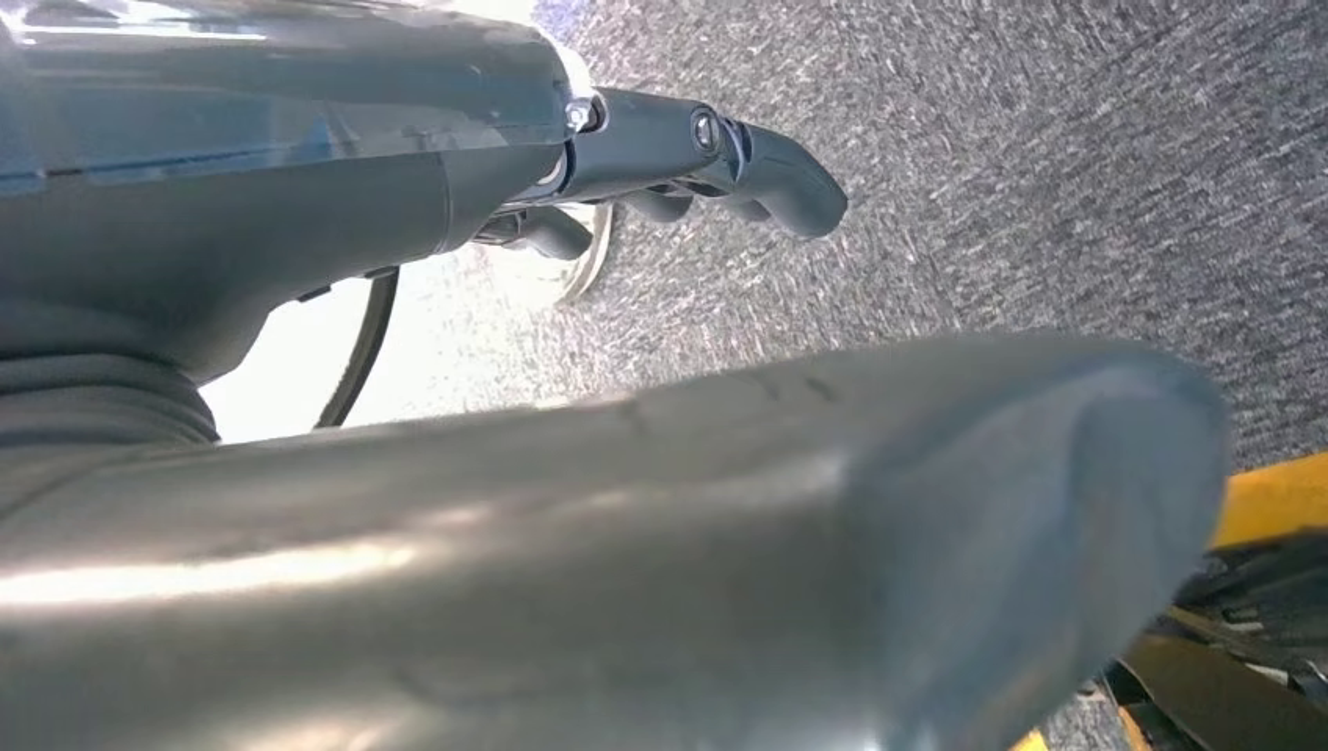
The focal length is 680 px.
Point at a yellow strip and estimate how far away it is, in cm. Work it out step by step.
Pixel: (1273, 498)
Edges: (1264, 467), (1278, 536)
Size in pixels = √((1278 − 1264)² + (536 − 467)²) = 70 px
True size ≈ 4.9 cm
Depth = focal length × true size ÷ size in pixels = 680 × 4.9 ÷ 70 = 47.6 cm
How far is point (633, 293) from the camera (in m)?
0.99
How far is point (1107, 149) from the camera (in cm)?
54.2
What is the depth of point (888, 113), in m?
0.68
